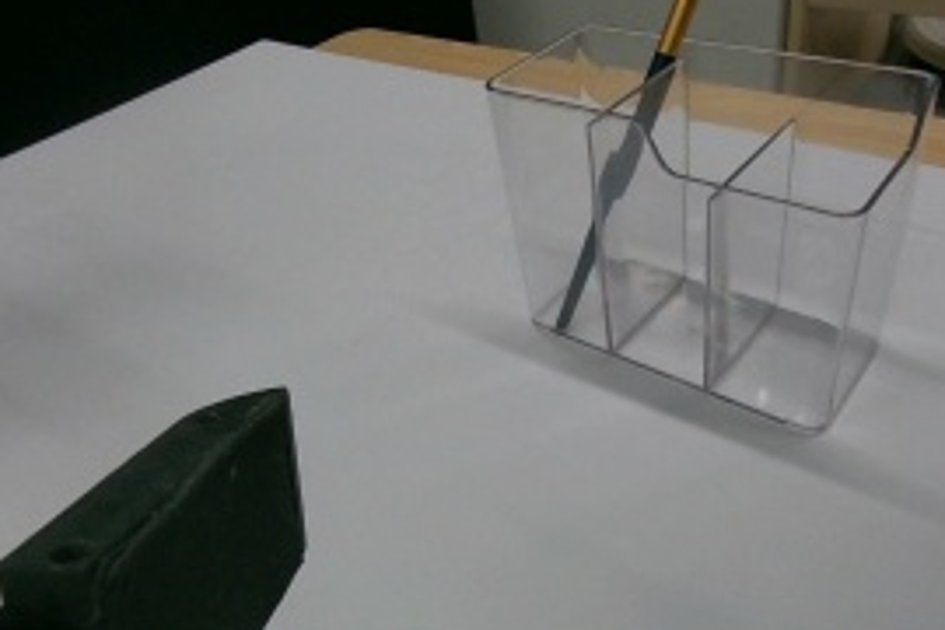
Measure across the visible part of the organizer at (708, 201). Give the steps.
True size: about 11.4 cm
Edge pixels: (647, 369), (722, 45)
Apparent size = sqrt((722 - 647)^2 + (369 - 45)^2) = 333 px
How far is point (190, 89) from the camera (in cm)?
56.9
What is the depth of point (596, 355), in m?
0.30
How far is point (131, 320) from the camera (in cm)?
34.9
